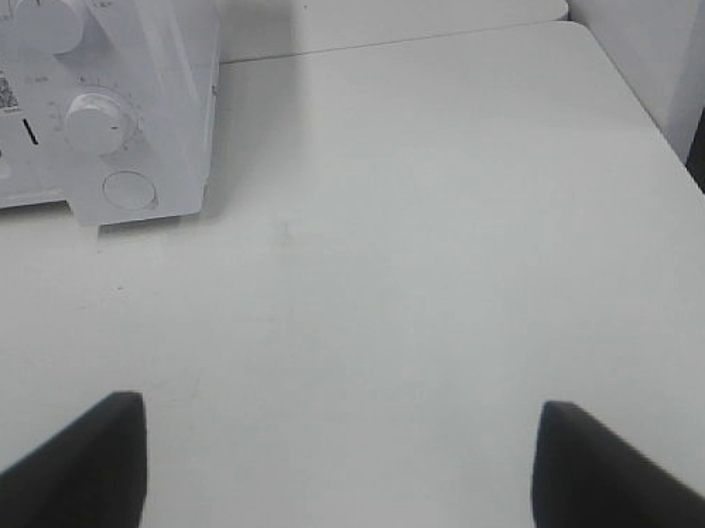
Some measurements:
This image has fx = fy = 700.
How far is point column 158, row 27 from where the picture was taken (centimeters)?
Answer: 44.2 centimeters
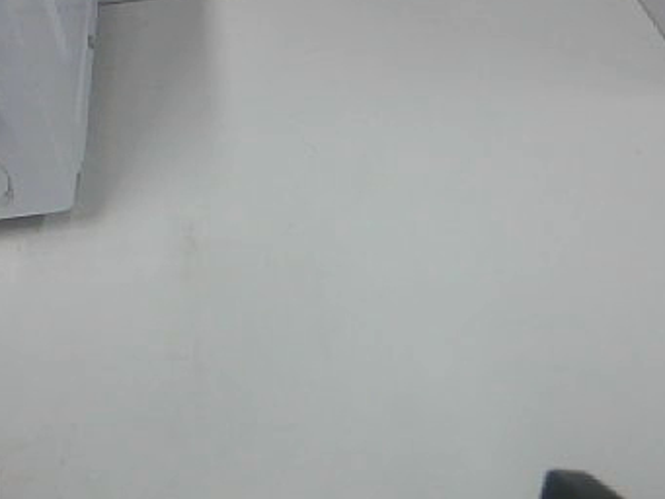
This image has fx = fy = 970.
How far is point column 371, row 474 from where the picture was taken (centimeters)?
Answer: 41.4 centimeters
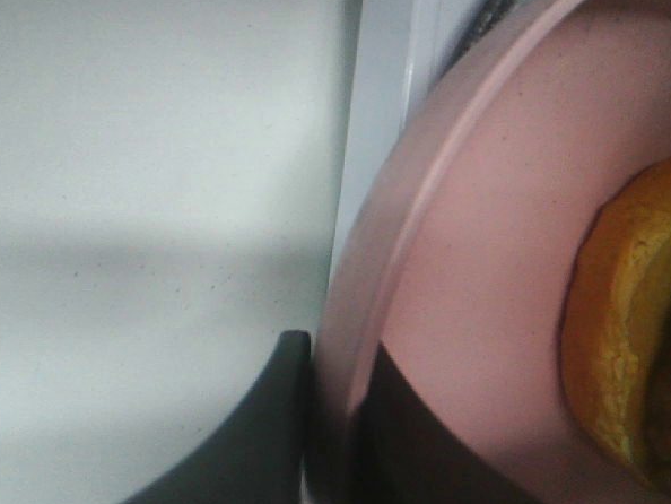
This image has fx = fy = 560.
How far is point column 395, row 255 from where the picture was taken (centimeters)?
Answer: 8.9 centimeters
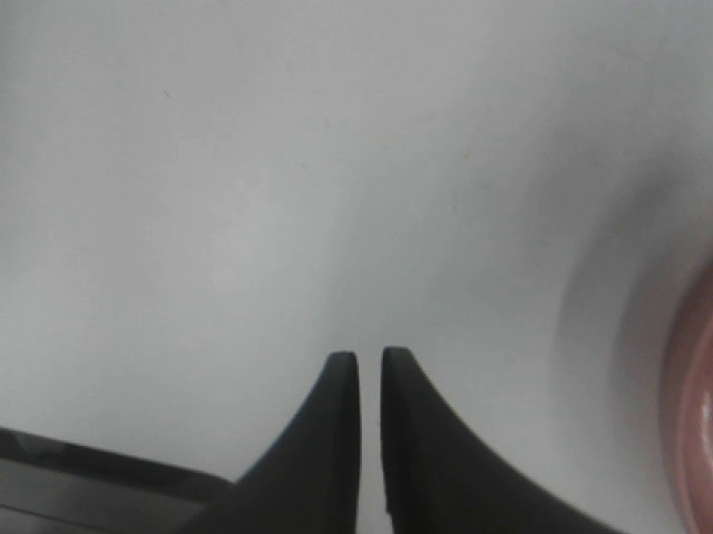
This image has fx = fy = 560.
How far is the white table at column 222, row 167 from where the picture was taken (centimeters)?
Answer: 23.1 centimeters
